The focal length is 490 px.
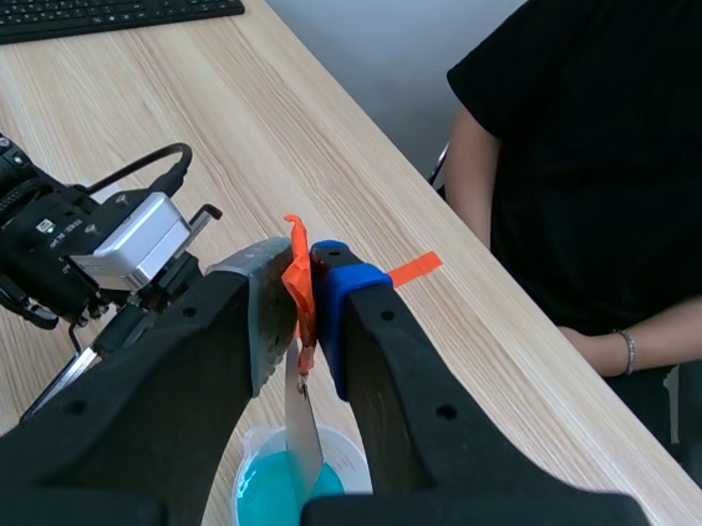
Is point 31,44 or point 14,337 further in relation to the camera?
point 31,44

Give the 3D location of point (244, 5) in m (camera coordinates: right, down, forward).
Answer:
(-0.162, -0.392, 0.723)

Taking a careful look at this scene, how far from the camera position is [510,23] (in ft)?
2.203

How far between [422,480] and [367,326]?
3.1 centimetres

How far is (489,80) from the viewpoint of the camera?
0.698 m

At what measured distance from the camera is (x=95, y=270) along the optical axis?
0.718ft

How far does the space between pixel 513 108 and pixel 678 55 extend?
0.207 meters

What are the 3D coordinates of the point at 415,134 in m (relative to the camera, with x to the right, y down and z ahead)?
(0.140, -0.280, 1.056)

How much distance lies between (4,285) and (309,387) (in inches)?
9.93

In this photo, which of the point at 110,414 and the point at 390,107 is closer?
the point at 110,414

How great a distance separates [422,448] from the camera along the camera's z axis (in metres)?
0.062

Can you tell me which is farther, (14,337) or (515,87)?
(515,87)

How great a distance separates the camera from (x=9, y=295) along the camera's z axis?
10.40 inches

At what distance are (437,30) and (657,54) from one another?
1.335 feet

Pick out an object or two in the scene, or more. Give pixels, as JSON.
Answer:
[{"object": "beaker", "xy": [345, 458]}, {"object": "metal strip", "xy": [304, 430]}]

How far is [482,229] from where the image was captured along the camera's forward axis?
72.4 cm

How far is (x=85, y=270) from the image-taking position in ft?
0.734

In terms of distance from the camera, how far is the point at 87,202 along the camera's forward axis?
0.297m
